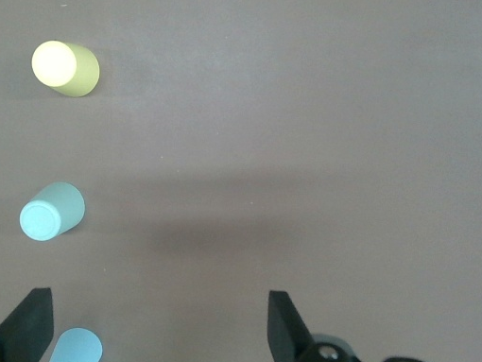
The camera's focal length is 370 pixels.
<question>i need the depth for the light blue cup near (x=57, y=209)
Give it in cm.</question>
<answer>About 49.0 centimeters</answer>
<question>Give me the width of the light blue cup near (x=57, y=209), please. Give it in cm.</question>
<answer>About 6.6 centimeters</answer>
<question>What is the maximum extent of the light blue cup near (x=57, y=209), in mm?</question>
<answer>About 99 millimeters</answer>
